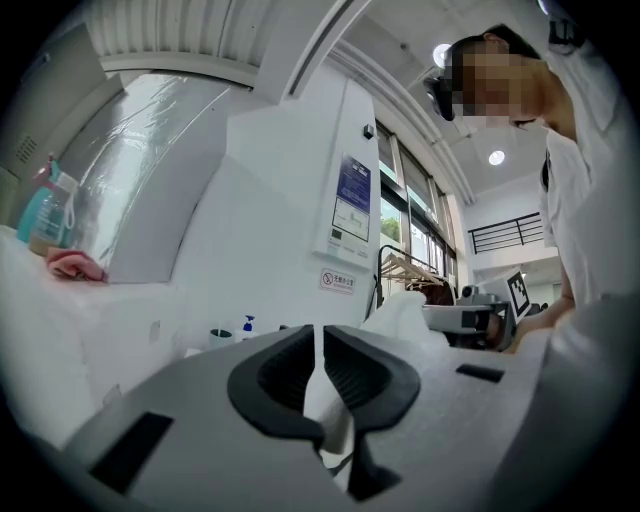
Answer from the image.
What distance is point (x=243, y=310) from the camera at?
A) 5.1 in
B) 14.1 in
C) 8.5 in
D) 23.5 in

D)

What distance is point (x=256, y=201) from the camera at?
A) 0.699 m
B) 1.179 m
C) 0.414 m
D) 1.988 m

A)

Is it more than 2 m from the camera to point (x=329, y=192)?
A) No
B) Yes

A)

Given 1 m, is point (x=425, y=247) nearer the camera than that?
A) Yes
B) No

B)

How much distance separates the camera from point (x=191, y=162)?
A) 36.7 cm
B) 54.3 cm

A)

